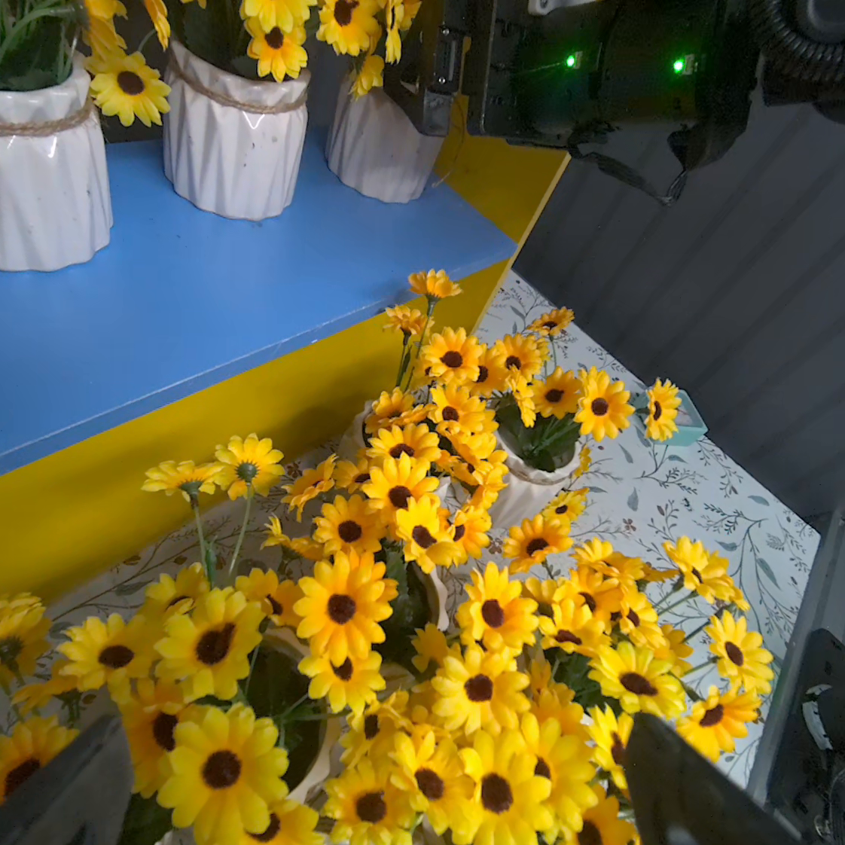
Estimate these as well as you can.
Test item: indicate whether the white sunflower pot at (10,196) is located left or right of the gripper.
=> Hmm, left.
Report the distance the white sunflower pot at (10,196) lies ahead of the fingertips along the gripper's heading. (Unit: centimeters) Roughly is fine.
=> About 20 cm along the axis.
